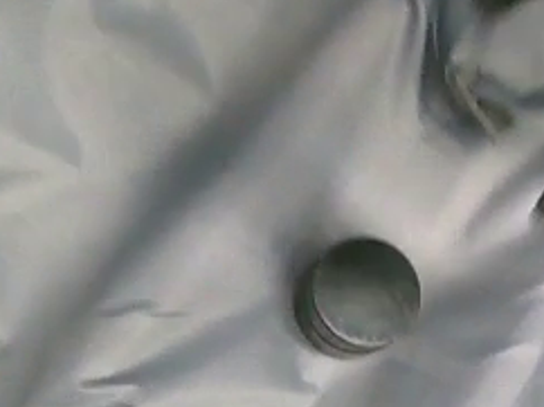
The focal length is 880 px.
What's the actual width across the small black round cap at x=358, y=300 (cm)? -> 5.1 cm
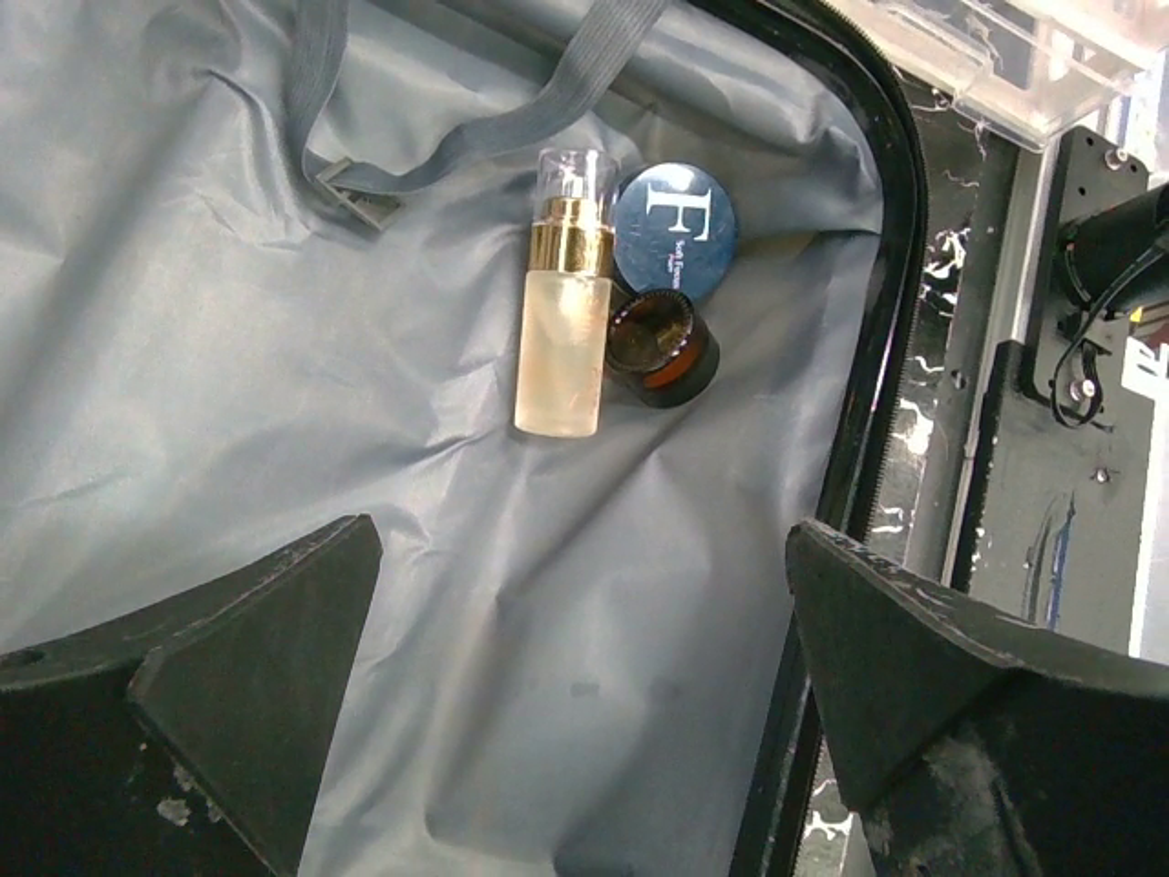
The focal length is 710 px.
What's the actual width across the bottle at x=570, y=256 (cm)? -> 3.7 cm
